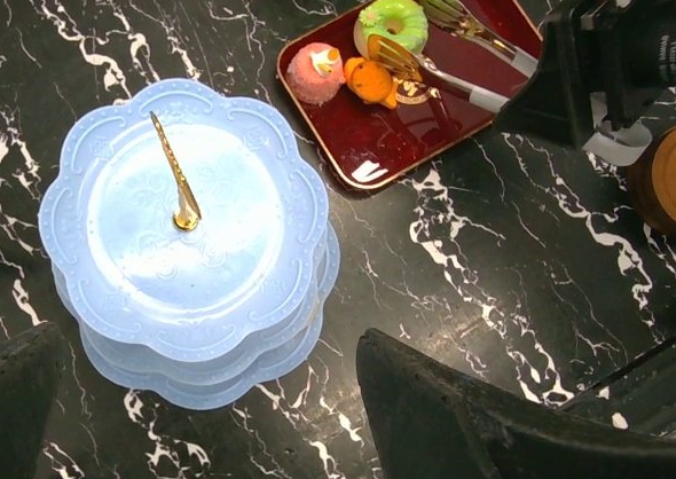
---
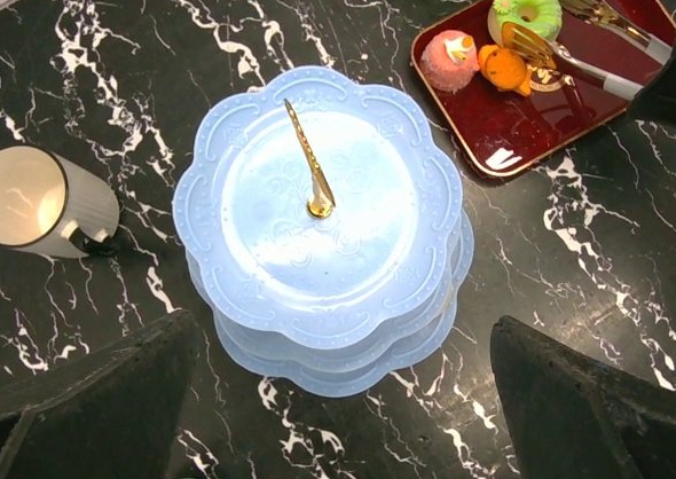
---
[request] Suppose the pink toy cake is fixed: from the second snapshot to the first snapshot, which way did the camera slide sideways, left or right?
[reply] right
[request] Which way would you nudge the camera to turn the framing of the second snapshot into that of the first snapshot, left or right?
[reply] right
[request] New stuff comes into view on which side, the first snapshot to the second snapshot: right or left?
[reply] left
